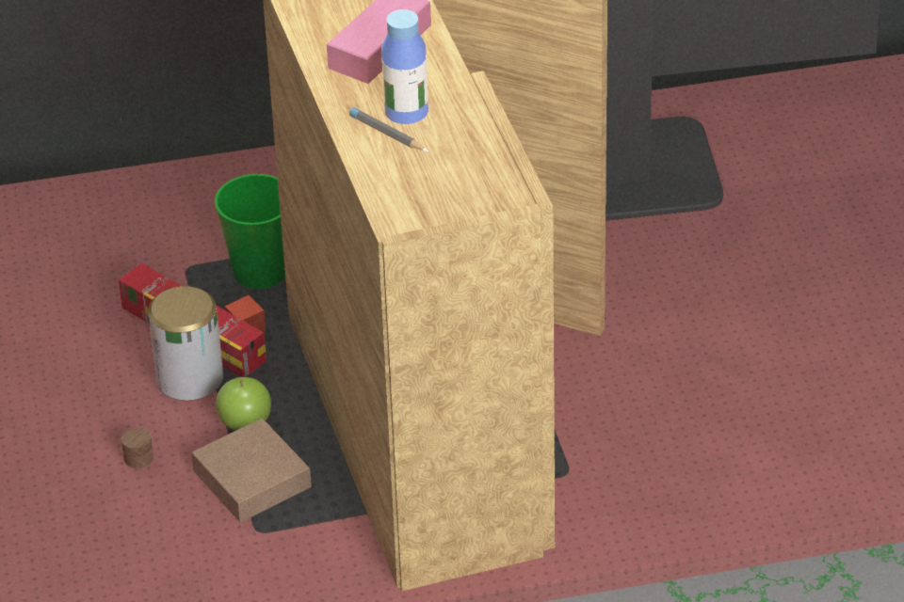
What distance separates the cup at (252,229) from the camera?
~3.52 m.
Range to the pencil at (385,129)?
~3.04 m.
Report the depth value at the block at (369,37).
~3.11 m.
If you stretched a string from the cup at (252,229) straight to the bottle at (404,70), how long would it be?
~0.55 m.
What is the direct line distance between the pencil at (385,129) and the spot at (769,239)?
~0.74 m.
What is the distance between the camera and the bottle at (404,70)?
~3.01 m.
Give me the depth of the spot at (528,22).
~3.27 m.
Compute the depth of the spot at (392,173) in camera coordinates.
~3.00 m.
